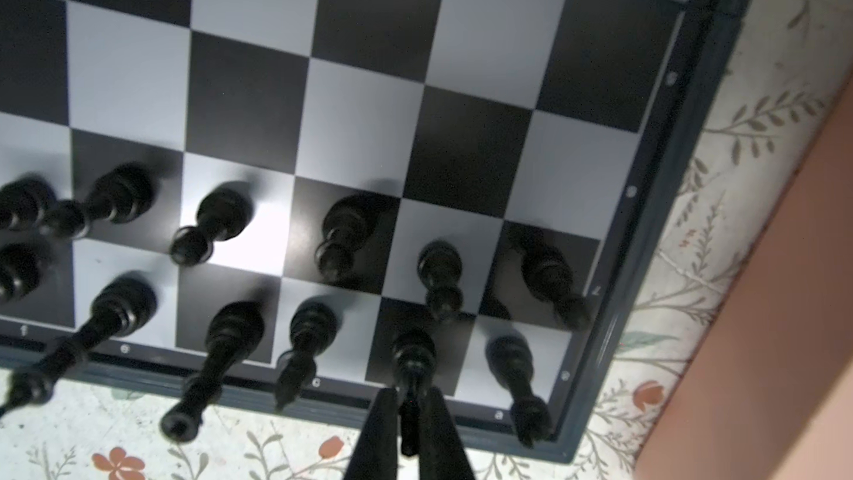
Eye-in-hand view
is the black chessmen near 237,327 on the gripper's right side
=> No.
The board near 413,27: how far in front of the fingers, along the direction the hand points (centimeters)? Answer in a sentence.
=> Along where the gripper points, the separation between its tips and the board near 413,27 is 3.5 cm.
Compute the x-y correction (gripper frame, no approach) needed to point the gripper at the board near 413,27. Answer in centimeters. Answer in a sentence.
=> Aligning the claw with the board near 413,27 in the gripper's frame takes 0.2 cm to the right and 7.7 cm up.
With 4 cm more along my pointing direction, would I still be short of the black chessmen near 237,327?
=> No.
